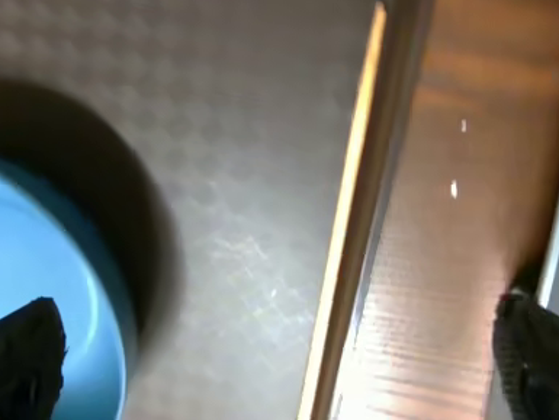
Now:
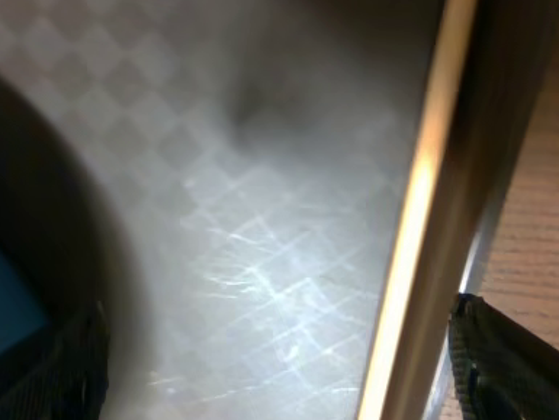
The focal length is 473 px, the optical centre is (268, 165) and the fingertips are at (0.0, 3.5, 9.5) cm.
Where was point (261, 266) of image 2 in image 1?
[255, 237]
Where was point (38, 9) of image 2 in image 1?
[128, 82]
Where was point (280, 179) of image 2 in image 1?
[267, 184]
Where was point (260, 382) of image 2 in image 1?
[252, 314]
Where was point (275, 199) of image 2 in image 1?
[263, 196]
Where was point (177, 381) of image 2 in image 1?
[199, 314]
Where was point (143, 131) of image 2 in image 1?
[186, 153]
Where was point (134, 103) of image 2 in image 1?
[182, 139]
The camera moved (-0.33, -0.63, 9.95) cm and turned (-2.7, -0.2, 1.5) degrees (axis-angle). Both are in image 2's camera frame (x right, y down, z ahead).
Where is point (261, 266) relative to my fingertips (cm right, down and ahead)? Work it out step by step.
Match in image 1: (255, 237)
Lens distortion: small
Without the rotation = (255, 237) rotated by (2.7, 0.2, -1.5) degrees = (258, 215)
Shift in y = 215 − 266 = -51 px
Pixels from centre = 215 − 165 = 50 px
Depth = (focal length × move down − pixels from centre × move ahead) / shift = (473 × (-0.63) − 50 × 9.95) / (-51) = (-297.99 − 497.5) / (-51) = -795.49 / (-51) = 15.6 cm
Right of the camera = (x − centre x) × depth / focal length = (261 − 268) × 15.6 / 473 = -0.2 cm
Down from the camera = (y − centre y) × depth / focal length = (266 − 165) × 15.6 / 473 = 3.3 cm
From the fingertips = (right, down, depth) − fingertips = (-0.2, 3.3, 15.6) − (0.0, 3.5, 9.5) = (-0.2, -0.2, 6.1) cm
Between the fingers? no
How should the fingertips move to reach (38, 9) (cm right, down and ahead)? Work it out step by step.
Match in image 1: (128, 82)
Lens distortion: small
Without the rotation = (128, 82) rotated by (2.7, 0.2, -1.5) degrees = (126, 63)
Shift in x = 126 − 38 = 88 px
Pixels from centre = 126 − 268 = -142 px
Depth = (focal length × move right − pixels from centre × move ahead) / shift = (473 × (-0.33) − (-142) × 9.95) / 88 = (-156.09 − (-1412.9)) / 88 = 1256.81 / 88 = 14.3 cm
Right of the camera = (x − centre x) × depth / focal length = (38 − 268) × 14.3 / 473 = -7.0 cm
Down from the camera = (y − centre y) × depth / focal length = (9 − 165) × 14.3 / 473 = -4.7 cm
From the fingertips = (right, down, depth) − fingertips = (-7.0, -4.7, 14.3) − (0.0, 3.5, 9.5) = (-7.0, -8.2, 4.8) cm
Between the fingers? no
